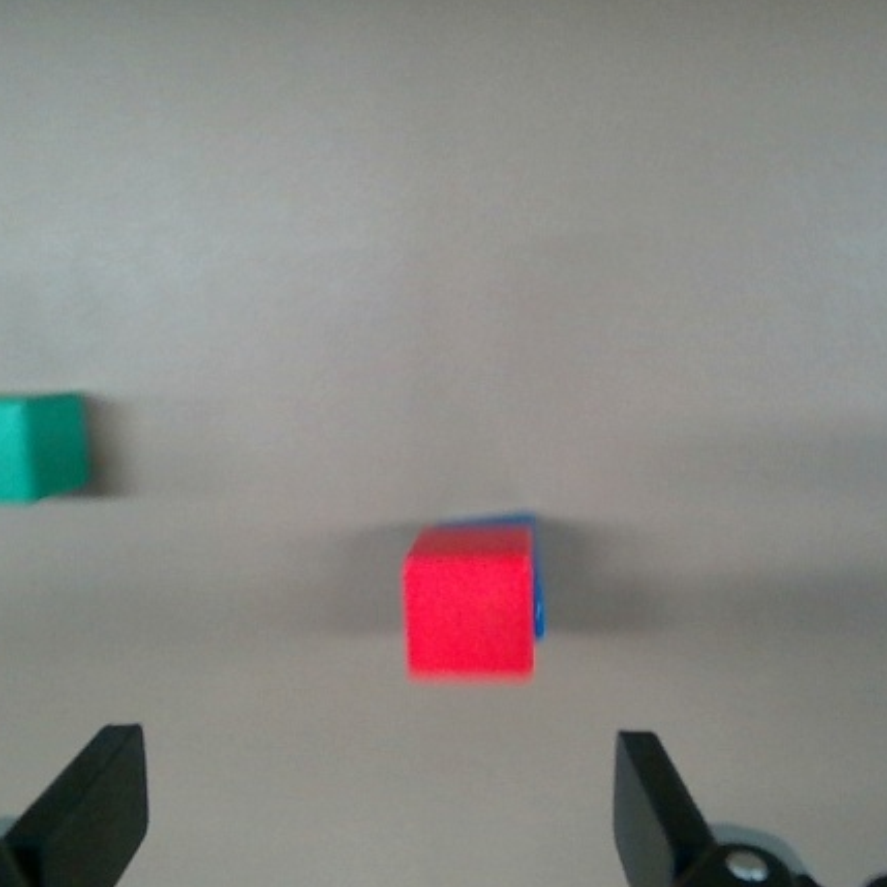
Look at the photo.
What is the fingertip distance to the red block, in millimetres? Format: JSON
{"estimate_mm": 156}
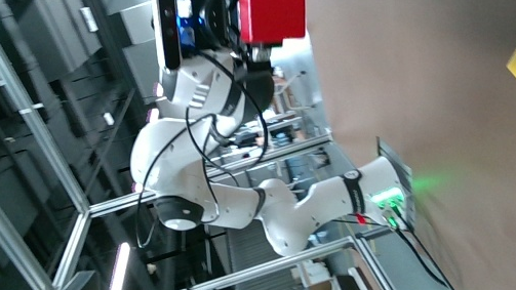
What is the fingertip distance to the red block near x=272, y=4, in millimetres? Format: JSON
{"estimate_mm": 258}
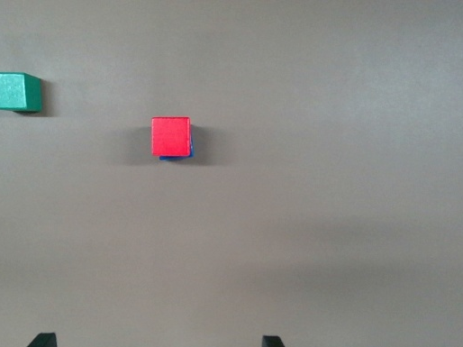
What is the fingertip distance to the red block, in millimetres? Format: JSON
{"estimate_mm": 338}
